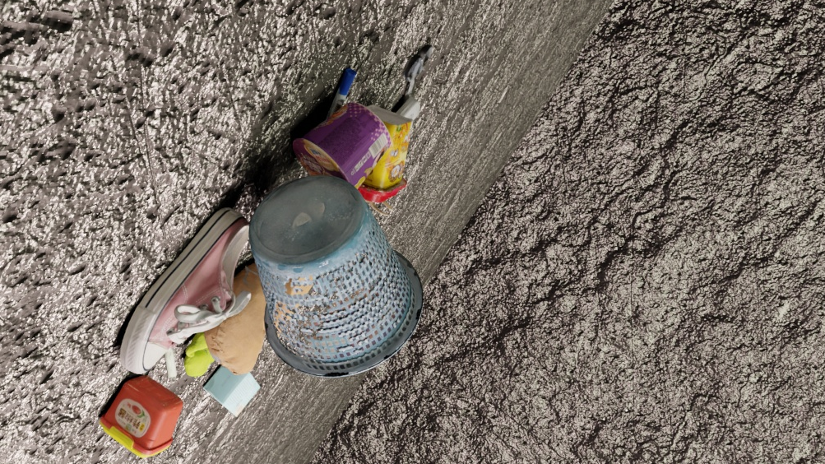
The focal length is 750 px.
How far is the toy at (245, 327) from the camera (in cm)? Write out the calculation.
Edges: (256, 265), (209, 351)
Real size ≈ 15.3 cm
Size in the image = √((256 - 209)² + (351 - 265)²) = 98 px
Distance from the camera = focal length · real size / size in the image = 750 · 15.3 / 98 = 117.1 cm
